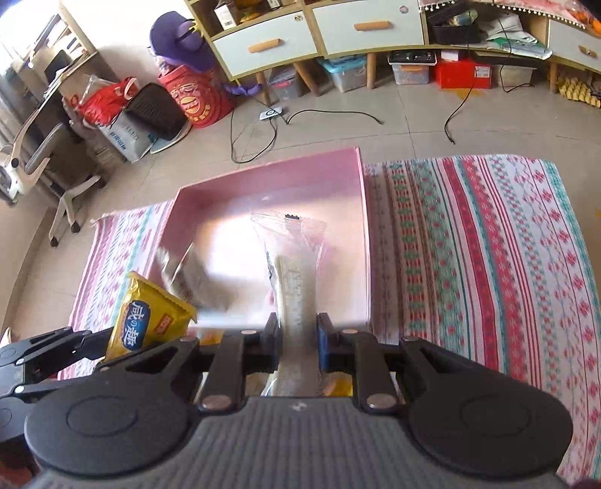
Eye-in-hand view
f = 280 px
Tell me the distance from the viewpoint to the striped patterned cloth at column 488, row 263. 22.8 cm
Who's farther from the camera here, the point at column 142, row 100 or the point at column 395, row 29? the point at column 142, row 100
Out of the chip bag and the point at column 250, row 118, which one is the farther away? the point at column 250, row 118
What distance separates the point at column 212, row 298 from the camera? 28.4 cm
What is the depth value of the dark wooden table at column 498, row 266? No dark wooden table in view, so I can't say.
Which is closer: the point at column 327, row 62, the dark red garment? I'd need a view that shows the dark red garment, and this one doesn't.
